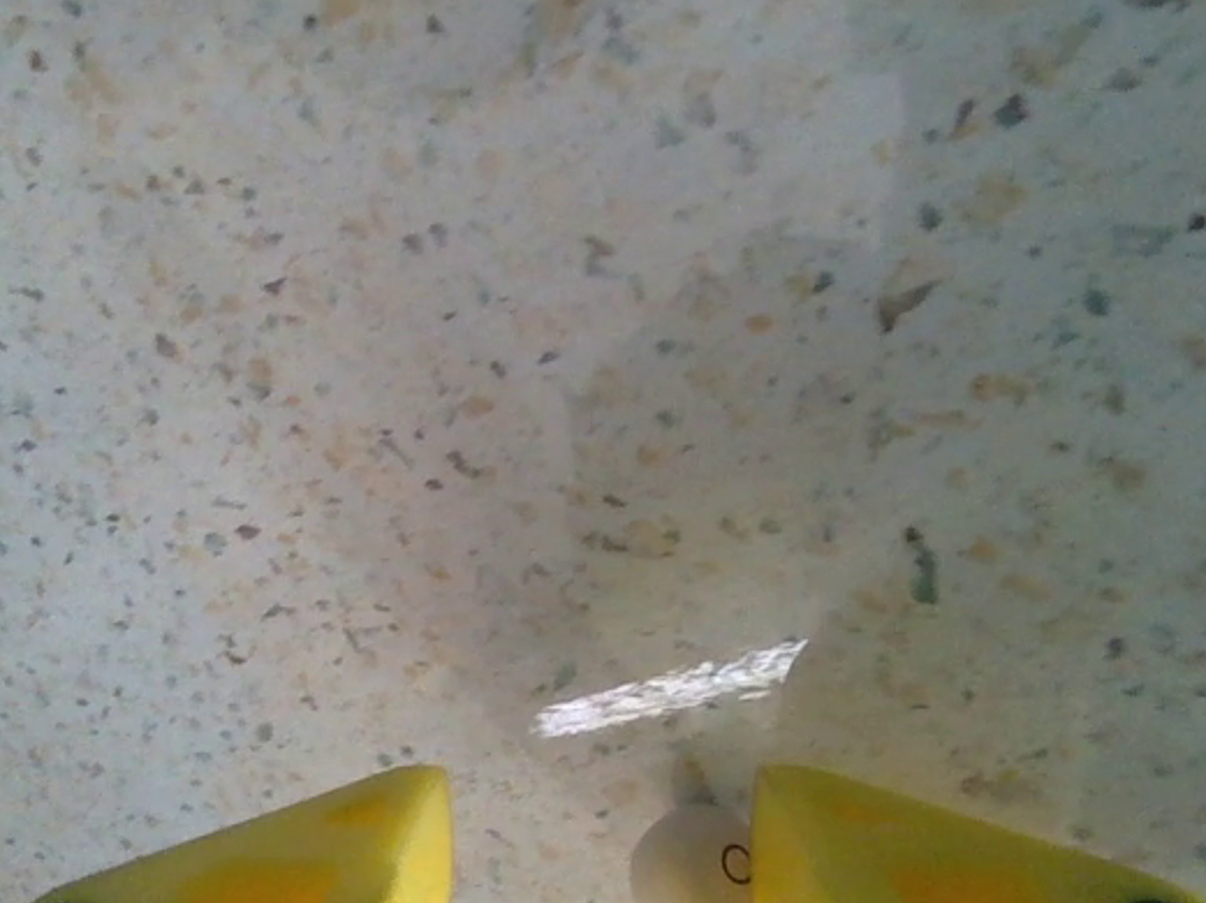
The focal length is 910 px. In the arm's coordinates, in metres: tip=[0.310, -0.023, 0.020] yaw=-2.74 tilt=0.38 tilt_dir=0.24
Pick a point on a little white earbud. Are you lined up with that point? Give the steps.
Little white earbud: pixel (690, 901)
Where the gripper would land: (637, 740)
Error right in the picture ≈ 0.010 m
Error up in the picture ≈ -0.012 m
Picture right, in the arm's axes = (cos(yaw), sin(yaw)) = (cos(-2.74), sin(-2.74)) = (-0.920, -0.391)
Picture up, in the arm's axes = (-sin(yaw), cos(yaw)) = (0.391, -0.920)
Move = error right · picture right + error up · picture up = 0.010 · (-0.920, -0.391) + (-0.012) · (0.391, -0.920) = (-0.014, 0.007) m
Goal = tip + move = (0.310, -0.023) + (-0.014, 0.007) = (0.296, -0.016) m
Distance to move = √((-0.014)² + 0.007²) = 0.016 m
Lined up (within 0.02 m)? 0.016 < 0.02, so yes
